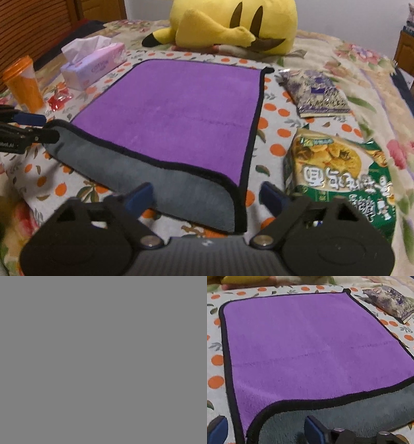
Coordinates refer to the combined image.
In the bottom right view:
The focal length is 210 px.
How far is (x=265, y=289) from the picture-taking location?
0.459m

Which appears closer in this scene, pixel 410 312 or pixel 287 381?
pixel 287 381

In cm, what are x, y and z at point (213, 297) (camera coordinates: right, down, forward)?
(-20.7, -14.4, 40.6)

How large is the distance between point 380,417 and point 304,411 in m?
0.087

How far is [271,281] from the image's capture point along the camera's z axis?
52.3 cm

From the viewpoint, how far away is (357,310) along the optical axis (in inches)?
16.81

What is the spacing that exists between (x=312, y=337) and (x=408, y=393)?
0.168 metres

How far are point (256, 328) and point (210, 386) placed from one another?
0.130 metres

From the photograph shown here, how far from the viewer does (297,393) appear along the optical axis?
0.779ft

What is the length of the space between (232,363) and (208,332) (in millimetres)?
99

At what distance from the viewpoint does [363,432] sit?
19.6 centimetres

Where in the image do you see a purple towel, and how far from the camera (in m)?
[309,344], 0.310 m

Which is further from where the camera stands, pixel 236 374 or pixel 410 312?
pixel 410 312

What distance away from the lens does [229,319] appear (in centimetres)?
33.2

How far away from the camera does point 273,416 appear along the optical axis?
0.547ft

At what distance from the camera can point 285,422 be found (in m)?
0.172

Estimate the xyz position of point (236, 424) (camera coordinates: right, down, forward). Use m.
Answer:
(-0.073, 0.066, 0.191)

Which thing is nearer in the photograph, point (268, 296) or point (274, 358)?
point (274, 358)
